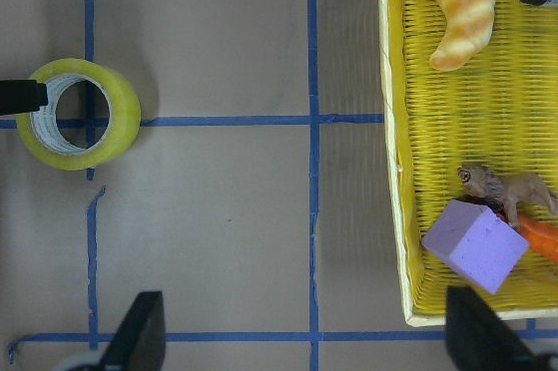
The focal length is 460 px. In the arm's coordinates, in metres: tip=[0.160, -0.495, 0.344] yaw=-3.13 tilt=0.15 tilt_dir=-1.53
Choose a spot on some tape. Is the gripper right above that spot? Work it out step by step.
Tape: pixel (38, 129)
Spot straight below the gripper: (283, 200)
Gap right in the image ≈ -0.243 m
Gap up in the image ≈ 0.080 m
Image right, in the arm's axes = (cos(yaw), sin(yaw)) = (cos(-3.13), sin(-3.13)) = (-1.000, -0.012)
Image up, in the arm's axes = (-sin(yaw), cos(yaw)) = (0.012, -1.000)
Move = gap right × image right + gap up × image up = -0.243 × (-1.000, -0.012) + 0.080 × (0.012, -1.000) = (0.244, -0.077) m
Target = tip + move = (0.160, -0.495) + (0.244, -0.077) = (0.404, -0.572) m
Distance to move = √(0.244² + (-0.077)²) = 0.256 m
Lined up (within 0.02 m)? 0.256 ≥ 0.02, so no
